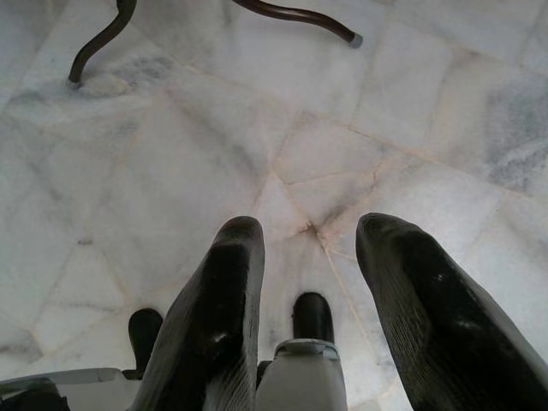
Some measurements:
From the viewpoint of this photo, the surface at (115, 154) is 740 mm away.
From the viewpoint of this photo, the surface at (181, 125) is 738 mm away.
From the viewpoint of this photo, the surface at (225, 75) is 751 mm away.
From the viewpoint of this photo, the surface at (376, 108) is 703 mm away.
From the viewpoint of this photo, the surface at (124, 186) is 724 mm away.
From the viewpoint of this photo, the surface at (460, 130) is 681 mm away.
